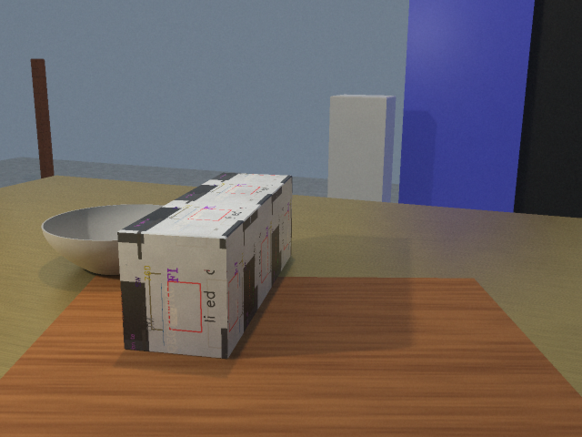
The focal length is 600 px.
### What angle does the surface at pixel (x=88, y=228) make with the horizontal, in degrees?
Roughly 52 deg

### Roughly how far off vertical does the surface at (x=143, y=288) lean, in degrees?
Roughly 0 deg

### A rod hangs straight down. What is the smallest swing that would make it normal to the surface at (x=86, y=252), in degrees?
Roughly 62 deg

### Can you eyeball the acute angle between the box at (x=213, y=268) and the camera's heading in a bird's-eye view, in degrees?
Roughly 10 deg

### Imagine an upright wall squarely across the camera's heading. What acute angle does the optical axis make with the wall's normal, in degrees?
Roughly 14 deg

